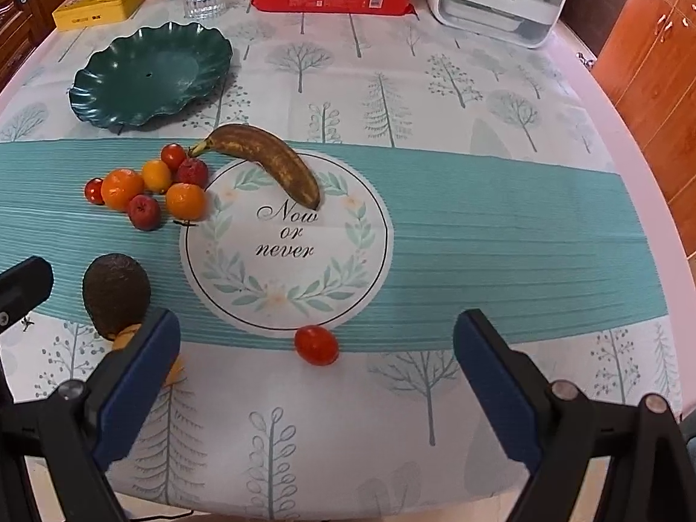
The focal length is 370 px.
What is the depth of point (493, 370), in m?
0.089
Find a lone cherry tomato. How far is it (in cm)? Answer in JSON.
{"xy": [315, 344], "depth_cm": 27.0}
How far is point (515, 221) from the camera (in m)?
0.372
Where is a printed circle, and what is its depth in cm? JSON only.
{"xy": [285, 240], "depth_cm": 34.6}
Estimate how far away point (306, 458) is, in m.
0.240
